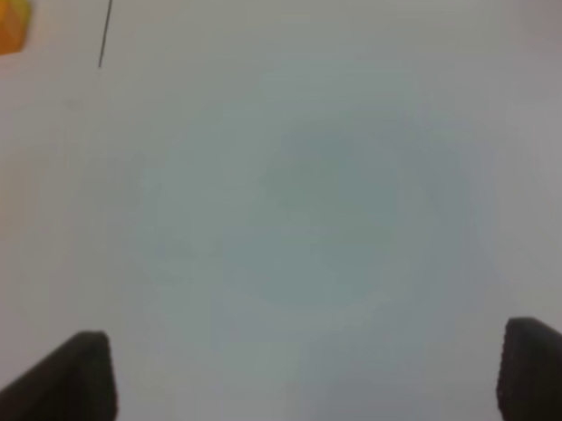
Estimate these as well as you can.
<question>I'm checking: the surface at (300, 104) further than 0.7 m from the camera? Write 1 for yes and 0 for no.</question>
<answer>0</answer>
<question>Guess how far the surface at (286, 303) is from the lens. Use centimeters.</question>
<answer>about 38.1 cm</answer>
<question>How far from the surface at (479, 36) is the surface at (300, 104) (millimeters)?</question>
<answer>about 182 mm</answer>
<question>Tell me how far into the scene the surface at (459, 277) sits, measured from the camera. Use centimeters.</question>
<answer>about 37.9 cm</answer>
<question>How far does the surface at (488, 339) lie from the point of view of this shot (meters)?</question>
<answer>about 0.353 m</answer>
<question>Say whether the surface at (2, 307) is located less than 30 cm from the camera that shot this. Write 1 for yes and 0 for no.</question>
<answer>0</answer>
